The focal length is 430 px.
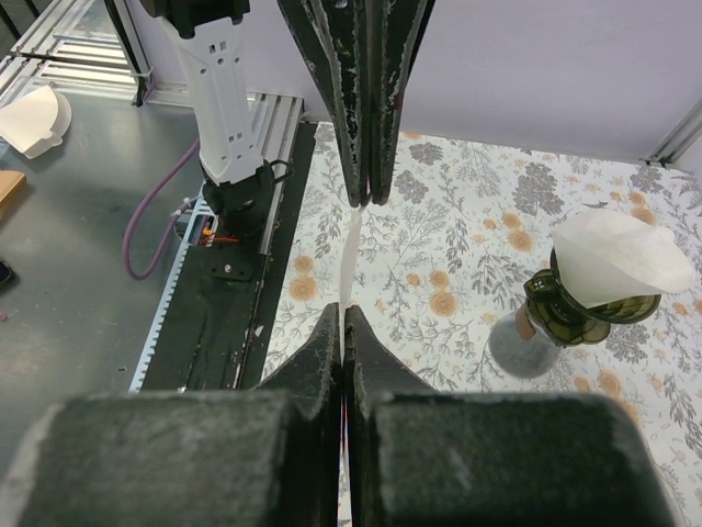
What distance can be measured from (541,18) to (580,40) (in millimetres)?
81

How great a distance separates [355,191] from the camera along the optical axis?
0.123m

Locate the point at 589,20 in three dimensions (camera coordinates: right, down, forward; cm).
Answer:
(37.2, -37.8, 65.8)

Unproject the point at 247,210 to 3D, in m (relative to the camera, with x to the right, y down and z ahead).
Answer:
(-0.138, -0.074, 0.583)

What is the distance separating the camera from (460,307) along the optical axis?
24.31 inches

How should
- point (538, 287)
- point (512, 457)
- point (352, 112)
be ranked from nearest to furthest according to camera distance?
point (512, 457) < point (352, 112) < point (538, 287)

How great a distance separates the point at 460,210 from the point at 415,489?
0.714 metres

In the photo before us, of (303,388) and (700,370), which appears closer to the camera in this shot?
(303,388)

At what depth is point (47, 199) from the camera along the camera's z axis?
66.7 cm

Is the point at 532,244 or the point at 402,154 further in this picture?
the point at 402,154

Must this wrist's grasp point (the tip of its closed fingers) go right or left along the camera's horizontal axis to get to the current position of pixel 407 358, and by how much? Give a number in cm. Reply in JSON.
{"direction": "right", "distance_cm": 8.0}

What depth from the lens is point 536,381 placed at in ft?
1.861

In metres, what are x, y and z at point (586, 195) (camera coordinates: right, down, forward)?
(0.416, -0.121, 0.748)

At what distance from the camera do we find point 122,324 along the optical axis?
1.865 feet

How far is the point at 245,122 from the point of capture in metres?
0.466

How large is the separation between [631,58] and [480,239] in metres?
0.396

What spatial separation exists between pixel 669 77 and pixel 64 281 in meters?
1.012

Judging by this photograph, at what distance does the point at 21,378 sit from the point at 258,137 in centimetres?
50.1

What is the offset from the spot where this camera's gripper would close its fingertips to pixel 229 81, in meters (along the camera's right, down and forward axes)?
(-0.114, -0.196, 0.267)

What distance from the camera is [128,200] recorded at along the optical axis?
676mm

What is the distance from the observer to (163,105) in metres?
0.793

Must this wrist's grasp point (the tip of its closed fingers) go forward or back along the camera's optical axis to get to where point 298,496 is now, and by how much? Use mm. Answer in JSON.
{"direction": "back", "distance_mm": 102}

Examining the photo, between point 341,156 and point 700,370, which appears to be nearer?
point 341,156

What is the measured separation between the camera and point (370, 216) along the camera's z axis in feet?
2.273

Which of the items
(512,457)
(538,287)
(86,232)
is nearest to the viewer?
(512,457)

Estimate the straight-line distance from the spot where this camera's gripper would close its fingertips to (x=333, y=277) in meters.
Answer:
0.482

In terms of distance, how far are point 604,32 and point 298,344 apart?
67.4cm
